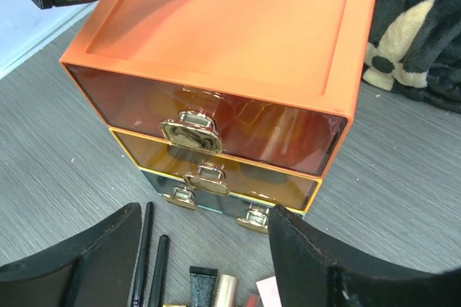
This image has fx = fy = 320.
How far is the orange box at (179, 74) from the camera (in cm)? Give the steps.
Physical size ≈ 16.1 cm
Edges: (64, 54), (355, 106)
Apparent size = √((355 - 64)² + (106 - 54)²) = 296 px
Depth = focal length · physical size / apparent size = 320 · 16.1 / 296 = 17.4 cm
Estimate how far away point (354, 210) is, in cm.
34.0
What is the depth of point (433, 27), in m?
0.286
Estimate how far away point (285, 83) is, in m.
0.156
